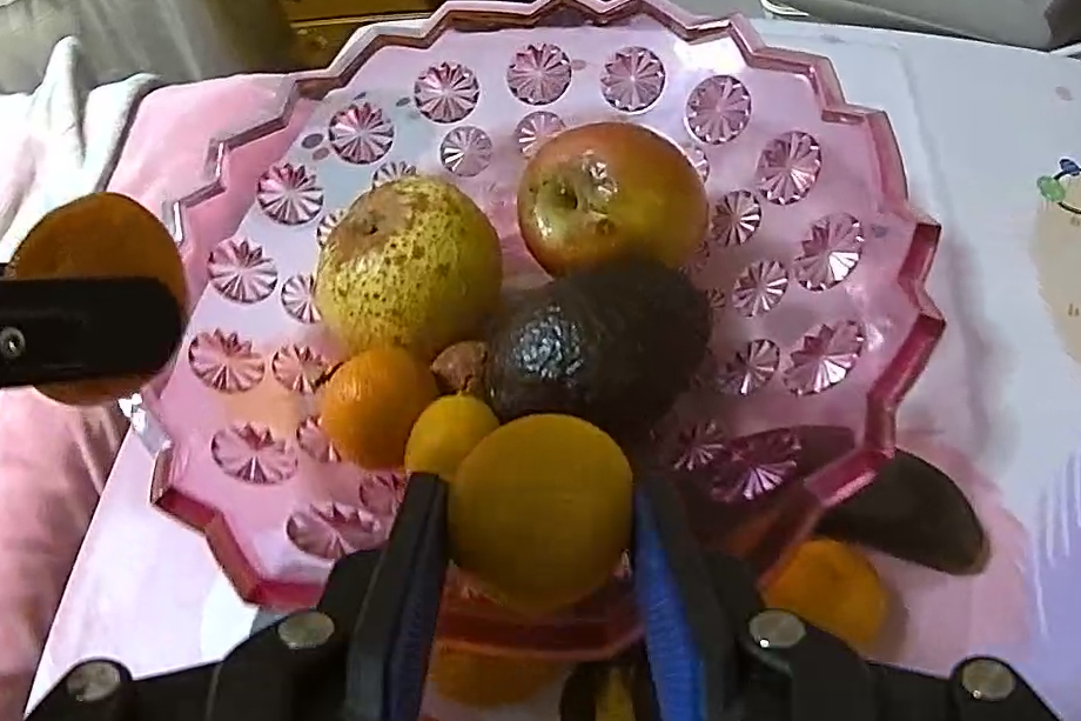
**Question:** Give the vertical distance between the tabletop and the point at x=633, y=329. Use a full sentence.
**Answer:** Relative to the tabletop, the height of the point at x=633, y=329 is 5.1 cm.

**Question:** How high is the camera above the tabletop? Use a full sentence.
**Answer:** The camera is 23.2 cm above the tabletop.

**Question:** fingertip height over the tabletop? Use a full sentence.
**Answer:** The fingertips are 10.8 cm off the tabletop.

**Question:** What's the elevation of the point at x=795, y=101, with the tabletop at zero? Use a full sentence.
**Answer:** The point at x=795, y=101 is 5.9 cm above the tabletop.

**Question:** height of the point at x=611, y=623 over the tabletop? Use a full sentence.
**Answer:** Relative to the tabletop, the height of the point at x=611, y=623 is 6.9 cm.

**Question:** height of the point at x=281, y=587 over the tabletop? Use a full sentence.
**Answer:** Relative to the tabletop, the height of the point at x=281, y=587 is 7.0 cm.

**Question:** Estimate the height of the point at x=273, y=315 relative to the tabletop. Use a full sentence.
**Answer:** Relative to the tabletop, the height of the point at x=273, y=315 is 3.3 cm.

